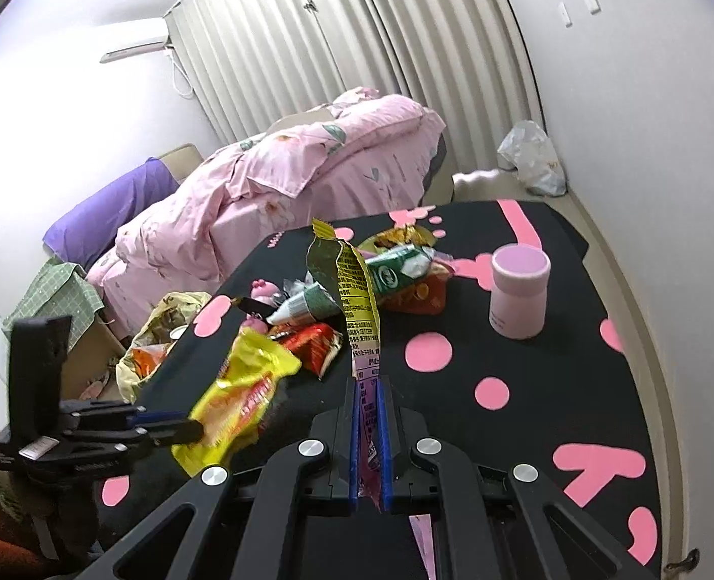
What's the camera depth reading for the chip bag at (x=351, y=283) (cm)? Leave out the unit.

13.0

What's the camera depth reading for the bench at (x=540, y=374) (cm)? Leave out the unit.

20.7

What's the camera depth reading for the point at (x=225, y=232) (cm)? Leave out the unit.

72.4

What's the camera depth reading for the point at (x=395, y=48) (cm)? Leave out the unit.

165.3

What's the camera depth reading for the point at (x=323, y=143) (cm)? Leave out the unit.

57.5

